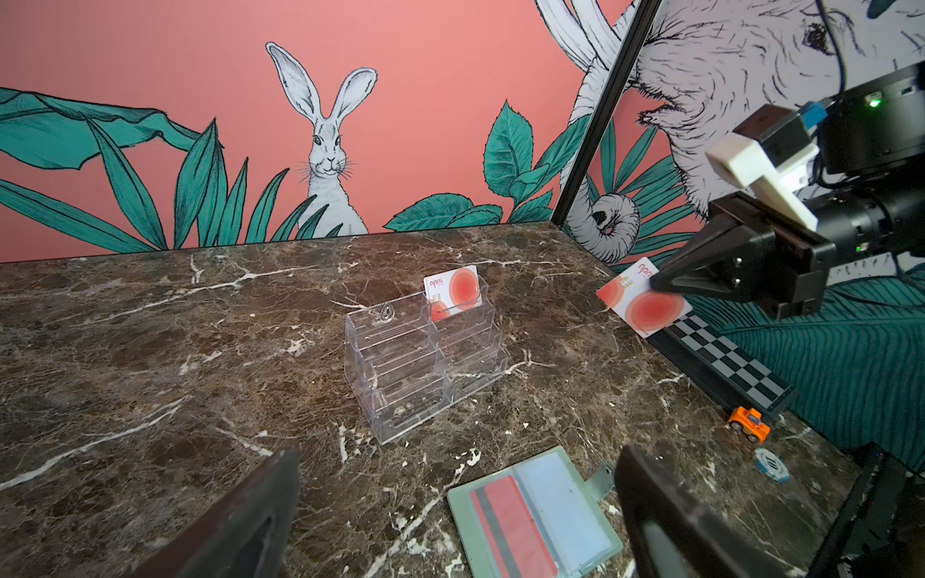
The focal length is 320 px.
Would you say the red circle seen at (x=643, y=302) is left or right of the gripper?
Horizontally, the red circle seen at (x=643, y=302) is offset from the gripper to the right.
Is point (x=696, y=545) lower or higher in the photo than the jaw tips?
Point (x=696, y=545) is lower in the photo.
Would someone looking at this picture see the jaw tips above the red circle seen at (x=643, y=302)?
No.
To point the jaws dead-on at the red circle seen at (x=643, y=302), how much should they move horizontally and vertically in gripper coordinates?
The alignment correction needed for the red circle seen at (x=643, y=302) in gripper coordinates is 19.0 centimetres right and 7.3 centimetres down.
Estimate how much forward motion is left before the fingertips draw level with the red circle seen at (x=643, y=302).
The gripper's remaining advance to be level with the red circle seen at (x=643, y=302) is 21.0 centimetres.
